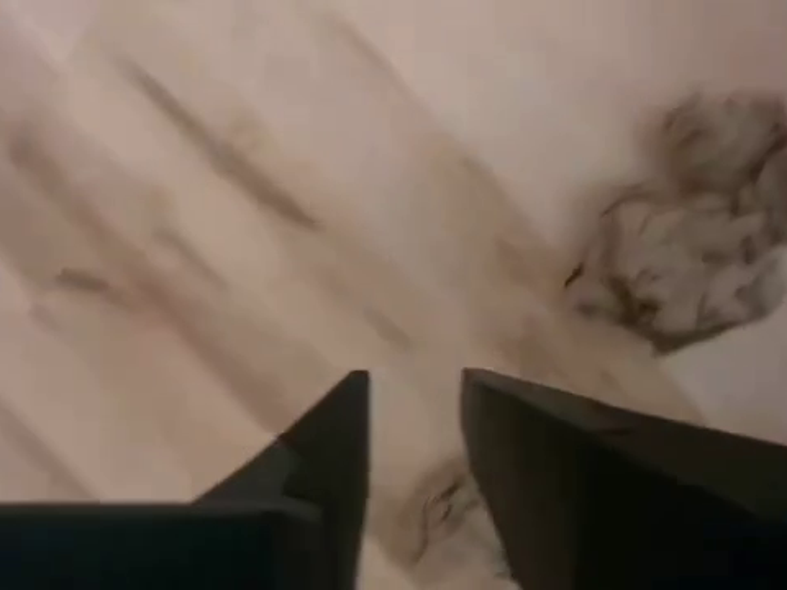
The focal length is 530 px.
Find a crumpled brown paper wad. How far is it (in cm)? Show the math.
Location: (699, 222)
Edges: (641, 180), (783, 271)
Apparent size = √((783 − 641)² + (271 − 180)²) = 169 px
True size ≈ 6.0 cm
Depth = focal length × true size ÷ apparent size = 530 × 6.0 ÷ 169 = 18.8 cm
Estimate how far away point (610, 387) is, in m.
0.204
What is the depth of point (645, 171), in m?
0.185
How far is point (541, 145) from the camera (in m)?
0.191
